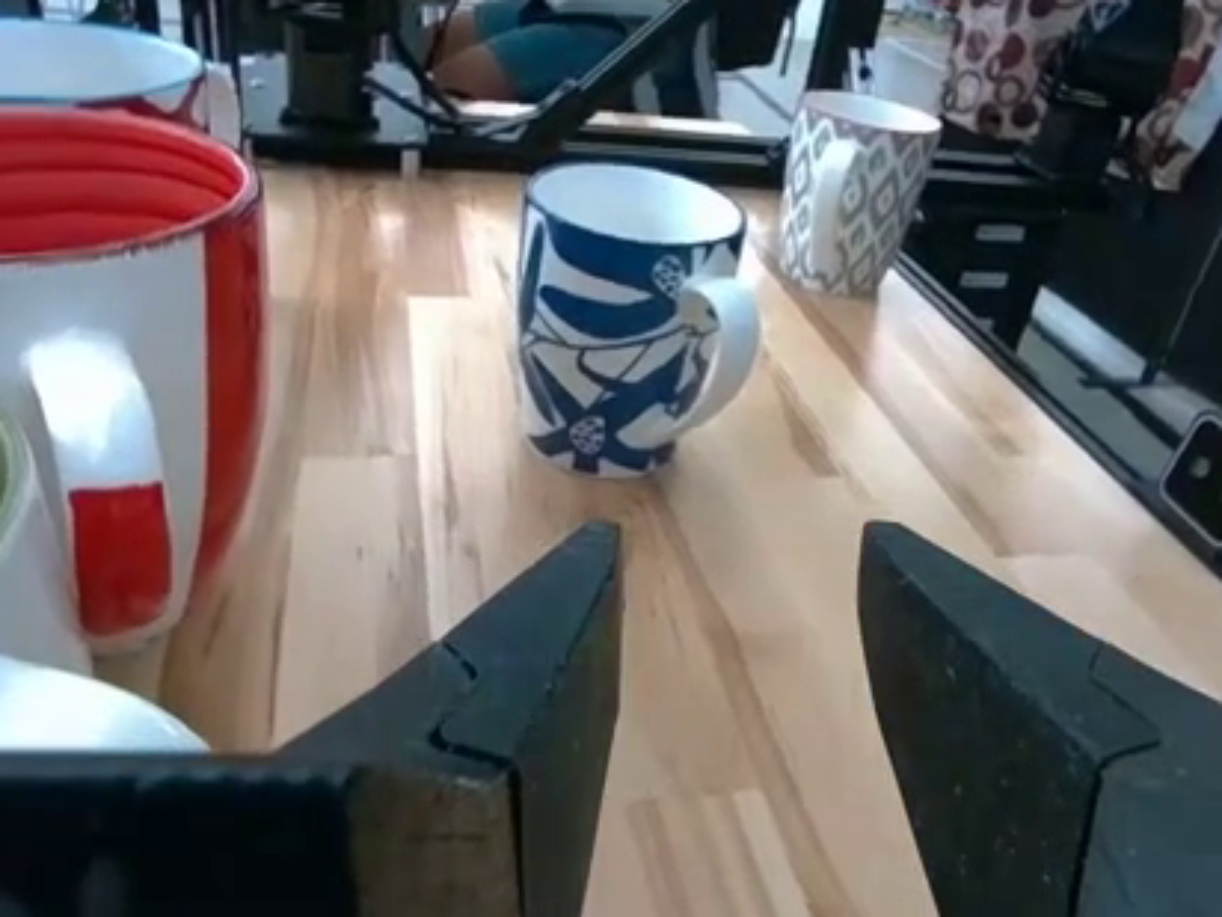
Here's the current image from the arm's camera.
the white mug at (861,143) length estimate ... 117 mm
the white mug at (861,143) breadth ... 78 mm
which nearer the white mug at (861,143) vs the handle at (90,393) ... The handle
